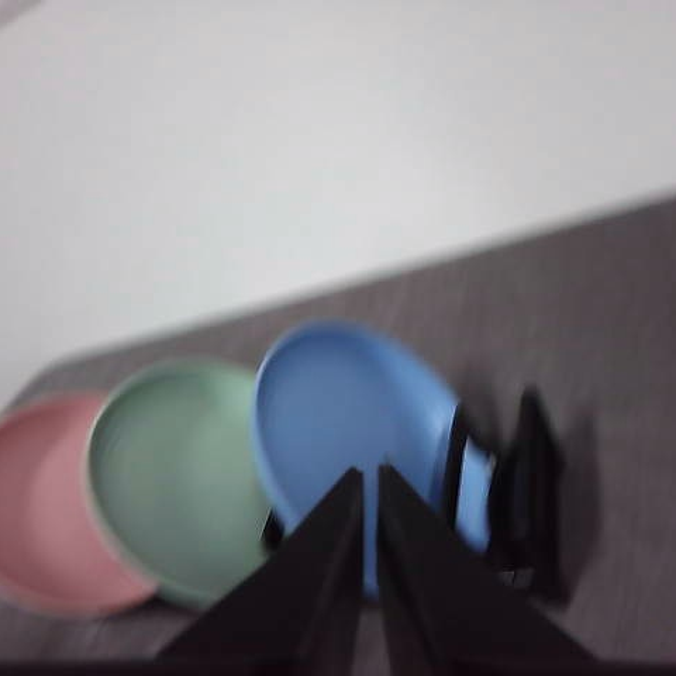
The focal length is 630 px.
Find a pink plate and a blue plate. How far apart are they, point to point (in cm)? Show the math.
Pink plate: pixel (28, 535), depth ~ 52.0 cm
Blue plate: pixel (348, 400), depth ~ 45.6 cm
Difference across the image ~ 28.6 cm
Depth difference = 52.0 - 45.6 = 6.4 cm
Straight-line distance = sqrt(difference across the image**2 + depth difference**2) = sqrt(28.6**2 + 6.4**2) = 29.3 cm
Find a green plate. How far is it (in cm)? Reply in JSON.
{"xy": [179, 503], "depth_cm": 46.0}
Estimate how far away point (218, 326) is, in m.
0.906
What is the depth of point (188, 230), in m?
0.829
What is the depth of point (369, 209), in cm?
76.9
